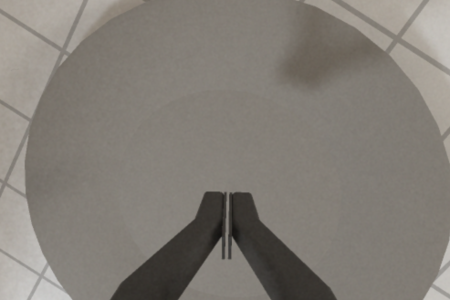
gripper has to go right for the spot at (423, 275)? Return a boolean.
True
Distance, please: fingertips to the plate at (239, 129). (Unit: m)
Approx. 0.058 m
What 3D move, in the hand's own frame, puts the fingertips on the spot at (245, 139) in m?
Right by 0.009 m / up by 0.004 m / forward by 0.056 m
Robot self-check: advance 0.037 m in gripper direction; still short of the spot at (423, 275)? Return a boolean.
False
